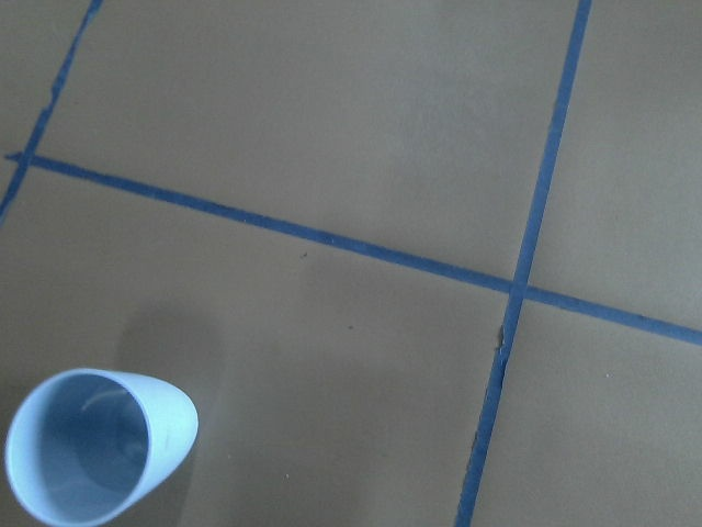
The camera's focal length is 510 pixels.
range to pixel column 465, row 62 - 15.9 in
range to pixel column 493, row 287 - 14.5 in
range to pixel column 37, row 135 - 16.1 in
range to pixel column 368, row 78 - 16.0 in
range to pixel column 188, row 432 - 12.9 in
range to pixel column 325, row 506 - 13.5 in
